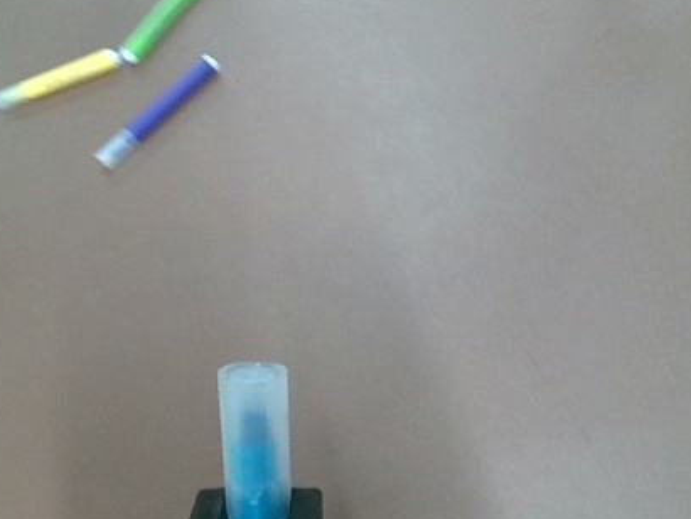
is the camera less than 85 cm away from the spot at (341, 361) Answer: Yes.
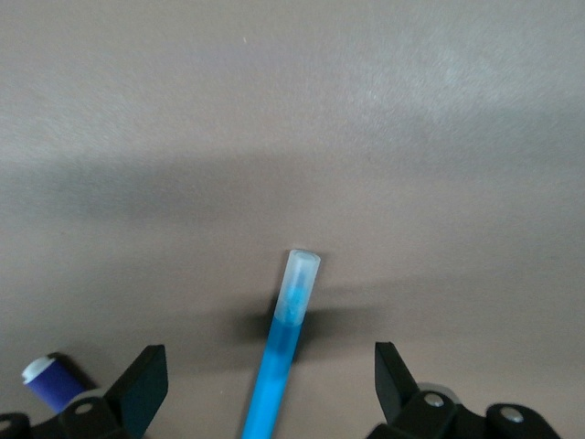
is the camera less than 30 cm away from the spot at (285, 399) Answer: Yes.
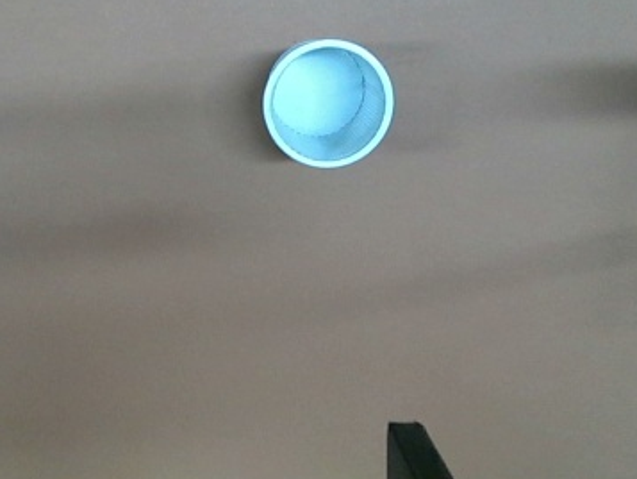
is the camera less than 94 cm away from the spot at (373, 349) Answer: Yes.
